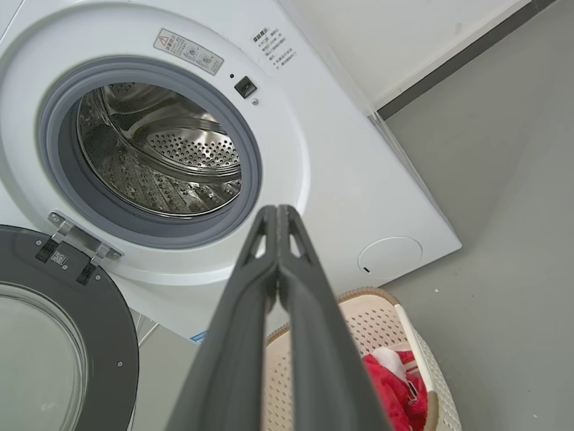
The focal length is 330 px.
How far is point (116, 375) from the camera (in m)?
0.552
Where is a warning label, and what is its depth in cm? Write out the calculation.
Position in the image: (172, 43)
Endpoints: (157, 37), (220, 66)
Apparent span = sqrt((220 - 157)^2 + (66 - 37)^2) = 69 px
Real span ≈ 8.1 cm
Distance from the camera = focal length * real span / apparent span = 330 * 8.1 / 69 = 38.7 cm
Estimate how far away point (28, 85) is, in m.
0.439
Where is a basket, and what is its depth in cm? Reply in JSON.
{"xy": [373, 312], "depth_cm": 54.0}
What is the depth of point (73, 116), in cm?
49.1
